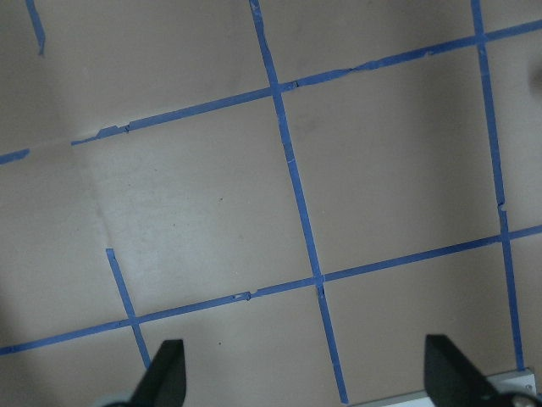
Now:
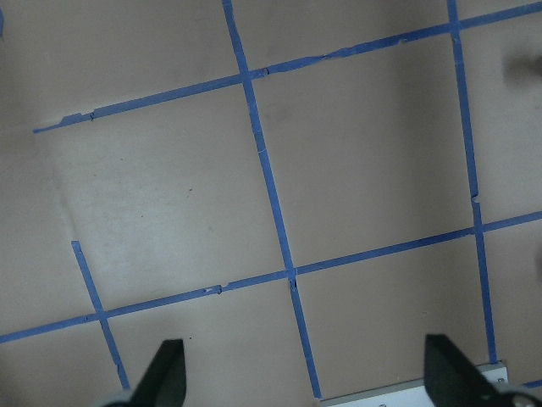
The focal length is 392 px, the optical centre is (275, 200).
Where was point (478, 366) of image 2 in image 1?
[505, 373]
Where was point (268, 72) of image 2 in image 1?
[297, 85]
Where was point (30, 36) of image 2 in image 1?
[70, 52]
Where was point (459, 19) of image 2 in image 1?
[485, 31]
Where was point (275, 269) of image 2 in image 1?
[303, 276]
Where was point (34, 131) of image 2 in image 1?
[72, 144]
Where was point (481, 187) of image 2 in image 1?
[508, 196]
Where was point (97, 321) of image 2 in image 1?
[130, 327]
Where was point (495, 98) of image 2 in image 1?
[521, 108]
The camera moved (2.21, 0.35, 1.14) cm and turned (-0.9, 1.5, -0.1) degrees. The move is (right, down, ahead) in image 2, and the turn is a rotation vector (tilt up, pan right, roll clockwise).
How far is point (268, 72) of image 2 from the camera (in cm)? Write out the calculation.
In image 1: (297, 85)
Lens distortion: small
Without the rotation = (297, 85) rotated by (0.9, -1.5, 0.1) degrees = (287, 78)
Parallax in x = 287 - 268 = 19 px
Pixels from centre = 287 - 275 = 12 px
Depth = (focal length × move right - pixels from centre × move ahead) / parallax = (392 × 2.21 - 12 × 1.14) / 19 = (866.32 - 13.68) / 19 = 852.64 / 19 = 44.9 cm
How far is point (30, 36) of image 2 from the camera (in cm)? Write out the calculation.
In image 1: (70, 52)
Lens distortion: small
Without the rotation = (70, 52) rotated by (0.9, -1.5, 0.1) degrees = (56, 42)
Parallax in x = 56 - 30 = 26 px
Pixels from centre = 56 - 275 = -219 px
Depth = (focal length × move right - pixels from centre × move ahead) / parallax = (392 × 2.21 - (-219) × 1.14) / 26 = (866.32 - (-249.66)) / 26 = 1115.98 / 26 = 42.9 cm
